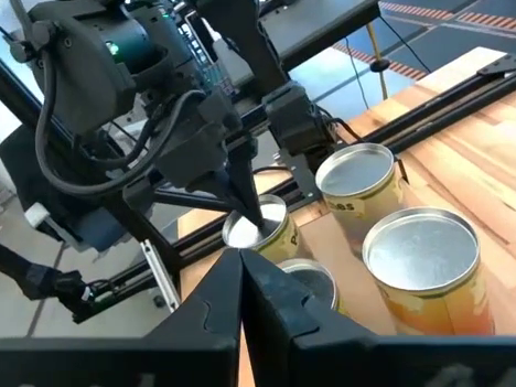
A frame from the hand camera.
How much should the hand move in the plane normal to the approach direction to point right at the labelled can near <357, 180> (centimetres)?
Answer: 12.0 centimeters to the right; 3.8 centimeters down
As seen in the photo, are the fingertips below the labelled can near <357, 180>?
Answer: yes
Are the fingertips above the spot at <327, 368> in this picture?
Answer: yes
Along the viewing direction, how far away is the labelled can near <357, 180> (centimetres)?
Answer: approx. 31.6 centimeters
